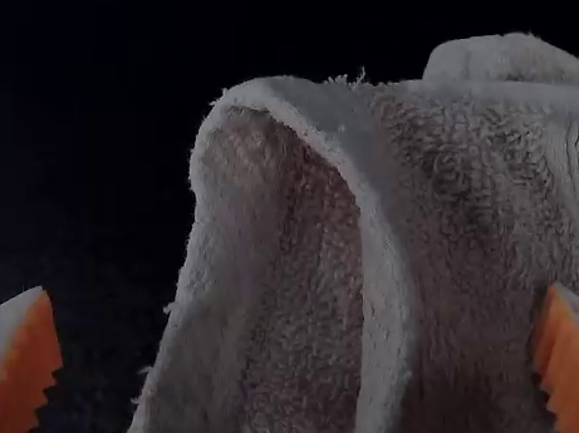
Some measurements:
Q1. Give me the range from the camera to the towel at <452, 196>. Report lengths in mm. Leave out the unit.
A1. 136

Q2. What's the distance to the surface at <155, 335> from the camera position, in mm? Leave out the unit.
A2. 213

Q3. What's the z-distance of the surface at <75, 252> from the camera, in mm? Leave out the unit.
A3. 248

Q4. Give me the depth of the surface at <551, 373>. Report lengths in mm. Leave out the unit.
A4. 123

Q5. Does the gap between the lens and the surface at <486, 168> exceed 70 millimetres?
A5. yes

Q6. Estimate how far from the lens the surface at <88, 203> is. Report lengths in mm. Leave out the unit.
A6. 249

